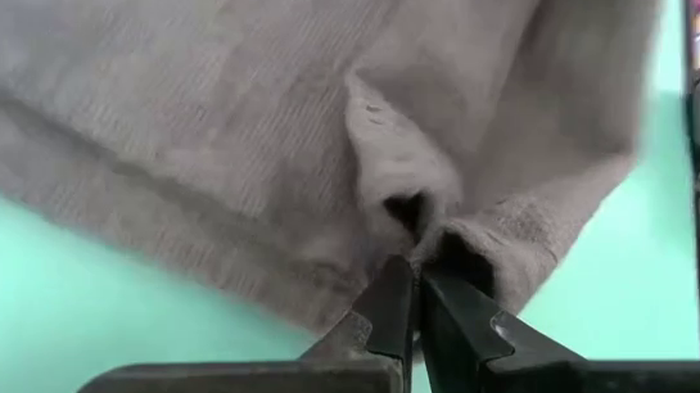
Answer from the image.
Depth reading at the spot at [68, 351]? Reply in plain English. The camera sees the spot at [68, 351] at a depth of 0.109 m.
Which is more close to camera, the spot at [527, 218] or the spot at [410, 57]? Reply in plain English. Between the spot at [527, 218] and the spot at [410, 57], the one closer to the camera is the spot at [527, 218].
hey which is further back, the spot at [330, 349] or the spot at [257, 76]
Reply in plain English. Comparing how far the spot at [330, 349] and the spot at [257, 76] are from the camera, the farther is the spot at [257, 76].
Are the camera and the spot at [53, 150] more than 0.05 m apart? Yep
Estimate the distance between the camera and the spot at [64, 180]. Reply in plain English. As far as I can tell, the spot at [64, 180] is 0.116 m from the camera.
